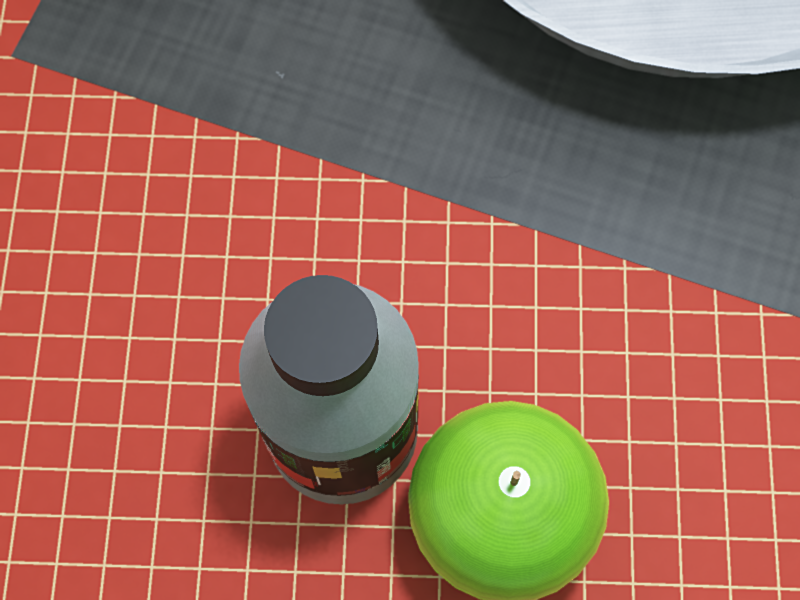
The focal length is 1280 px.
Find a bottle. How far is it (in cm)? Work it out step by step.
Location: (333, 388)
Edge pixels: (242, 389), (418, 389)
Size in pixels = 418 - 242 = 176 px
Actual size ≈ 5.0 cm
Distance from the camera = focal length * actual size / size in pixels = 1280 * 5.0 / 176 = 36.4 cm
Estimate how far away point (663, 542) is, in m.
0.426
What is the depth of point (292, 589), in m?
0.422
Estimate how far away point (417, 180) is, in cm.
47.1
